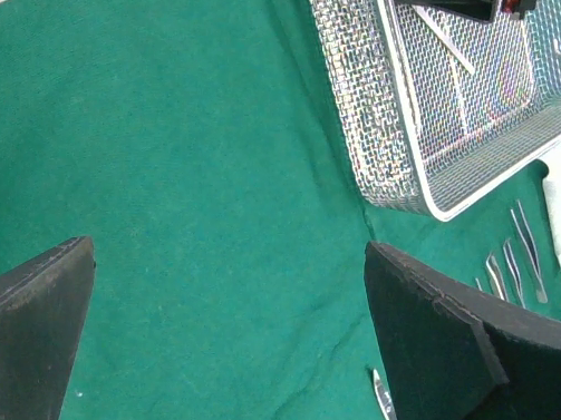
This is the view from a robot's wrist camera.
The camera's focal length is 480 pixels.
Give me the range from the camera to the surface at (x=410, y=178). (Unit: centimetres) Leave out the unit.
33.5
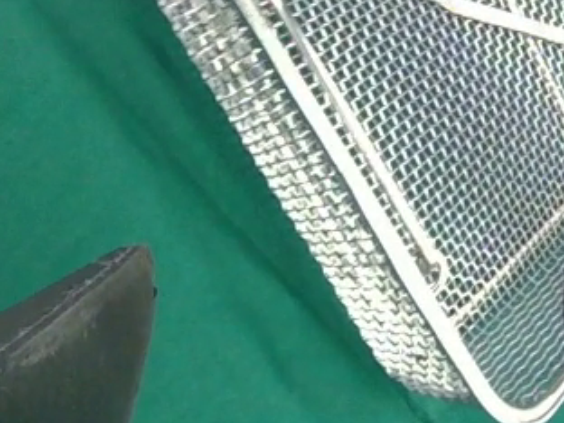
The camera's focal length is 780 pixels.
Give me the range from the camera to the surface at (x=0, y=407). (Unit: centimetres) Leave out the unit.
9.3
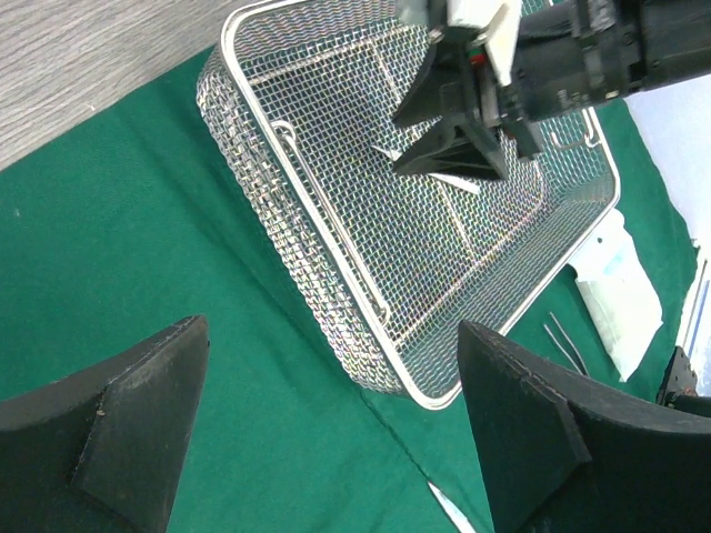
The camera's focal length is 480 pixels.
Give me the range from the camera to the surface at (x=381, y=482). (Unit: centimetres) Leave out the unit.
33.5
